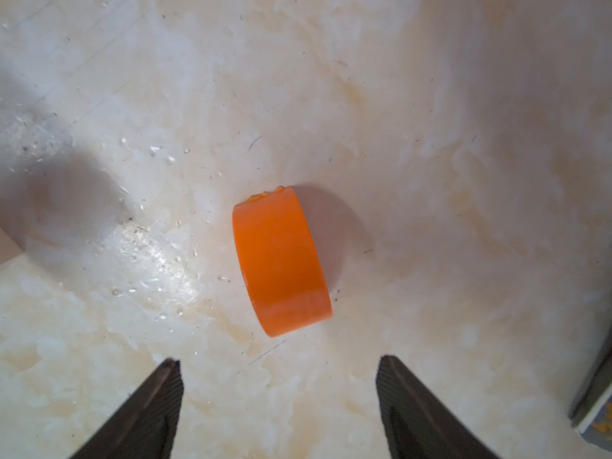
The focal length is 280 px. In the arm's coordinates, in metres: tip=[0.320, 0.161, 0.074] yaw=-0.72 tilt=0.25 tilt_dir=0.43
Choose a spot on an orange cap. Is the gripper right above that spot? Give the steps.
Orange cap: at (280, 265)
Spot straight below the gripper: (271, 331)
Offset right in the image ≈ 0.004 m
Offset up in the image ≈ 0.029 m
Image right, in the arm's axes = (cos(yaw), sin(yaw)) = (cos(-0.72), sin(-0.72)) = (0.752, -0.659)
Image up, in the arm's axes = (-sin(yaw), cos(yaw)) = (0.659, 0.752)
Move = offset right × image right + offset up × image up = 0.004 × (0.752, -0.659) + 0.029 × (0.659, 0.752) = (0.022, 0.019) m
New position = tip + move = (0.320, 0.161) + (0.022, 0.019) = (0.342, 0.180) m
Distance to move = √(0.022² + 0.019²) = 0.029 m
Lined up (within 0.02 m)? 0.029 ≥ 0.02, so no
